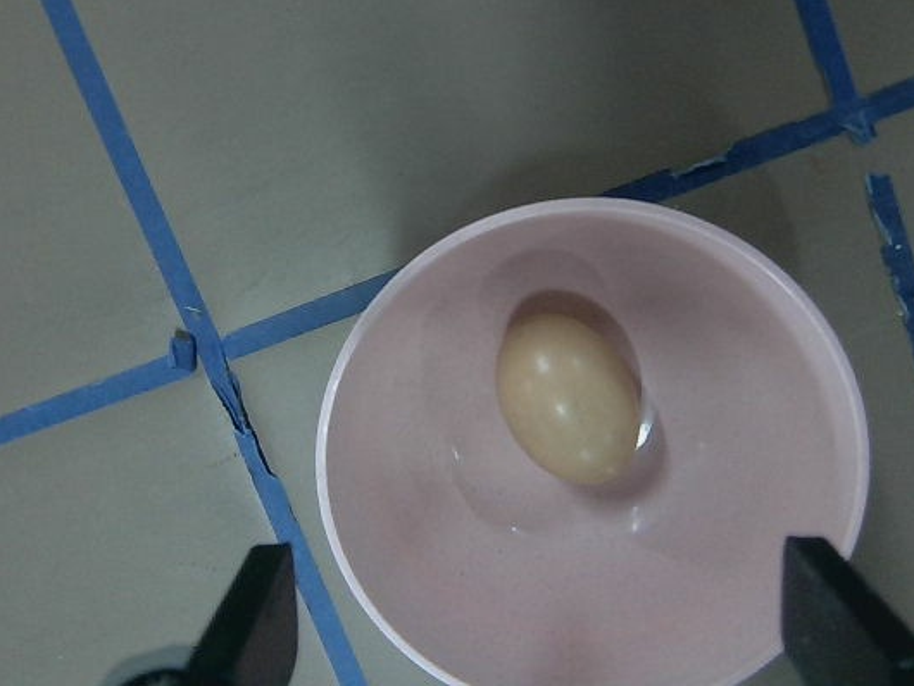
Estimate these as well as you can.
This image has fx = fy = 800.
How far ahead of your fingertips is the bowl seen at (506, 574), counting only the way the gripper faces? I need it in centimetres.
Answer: Roughly 10.1 cm ahead of the tips.
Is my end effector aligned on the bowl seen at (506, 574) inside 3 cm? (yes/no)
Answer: No
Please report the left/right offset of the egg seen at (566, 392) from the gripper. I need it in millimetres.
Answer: Roughly 17 mm to the right.
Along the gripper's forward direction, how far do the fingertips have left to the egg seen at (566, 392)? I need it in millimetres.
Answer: Close to 88 mm.
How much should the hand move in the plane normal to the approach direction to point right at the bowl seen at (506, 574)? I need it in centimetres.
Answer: It's 0.1 cm to the left and 5.3 cm down in the gripper's frame.
